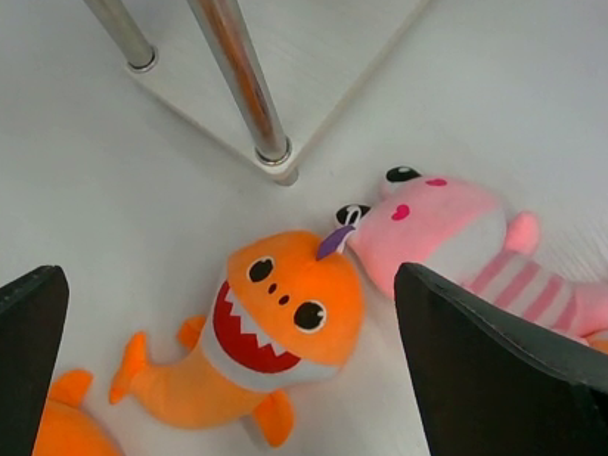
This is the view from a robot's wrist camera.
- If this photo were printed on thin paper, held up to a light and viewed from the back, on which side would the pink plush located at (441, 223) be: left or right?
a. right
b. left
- b.
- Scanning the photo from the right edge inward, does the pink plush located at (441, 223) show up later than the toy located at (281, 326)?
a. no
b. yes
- a.
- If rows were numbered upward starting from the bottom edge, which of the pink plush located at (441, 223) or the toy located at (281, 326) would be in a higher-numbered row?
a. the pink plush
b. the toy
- a.
